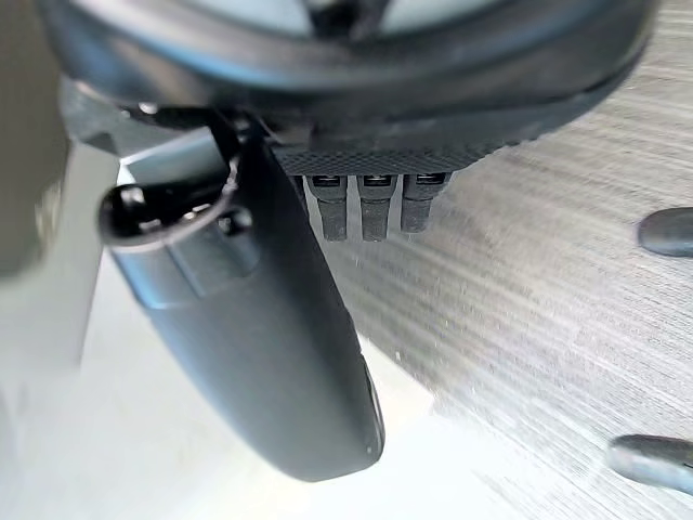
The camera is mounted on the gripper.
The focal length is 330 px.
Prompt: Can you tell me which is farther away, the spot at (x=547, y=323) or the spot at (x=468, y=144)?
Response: the spot at (x=547, y=323)

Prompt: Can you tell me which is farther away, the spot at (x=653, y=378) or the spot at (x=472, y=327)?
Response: the spot at (x=472, y=327)

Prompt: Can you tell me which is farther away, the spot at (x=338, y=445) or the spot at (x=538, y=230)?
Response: the spot at (x=538, y=230)

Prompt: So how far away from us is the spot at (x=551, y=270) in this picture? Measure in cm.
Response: 56.0 cm

